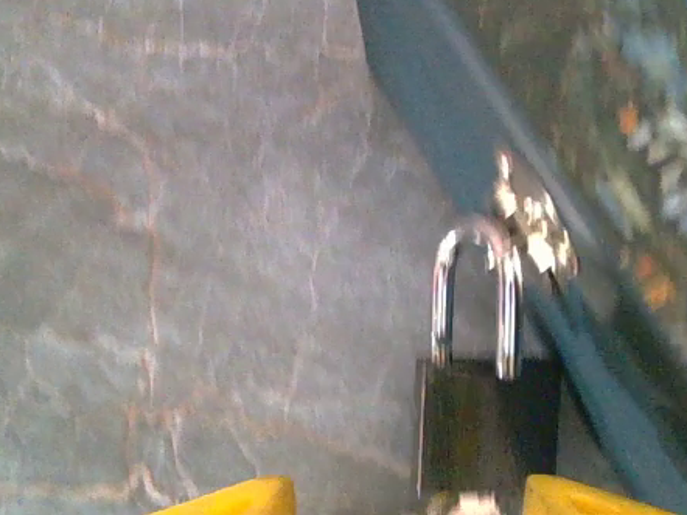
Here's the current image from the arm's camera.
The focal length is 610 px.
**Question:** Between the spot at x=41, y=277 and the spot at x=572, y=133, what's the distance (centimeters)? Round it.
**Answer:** 14 centimeters

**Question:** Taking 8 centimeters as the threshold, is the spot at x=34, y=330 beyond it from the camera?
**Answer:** yes

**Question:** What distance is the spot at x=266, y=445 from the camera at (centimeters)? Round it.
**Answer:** 15 centimeters

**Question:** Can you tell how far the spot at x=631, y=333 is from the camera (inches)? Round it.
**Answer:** 3 inches

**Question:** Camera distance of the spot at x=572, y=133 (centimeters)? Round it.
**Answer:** 8 centimeters

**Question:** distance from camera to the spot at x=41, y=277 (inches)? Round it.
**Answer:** 7 inches

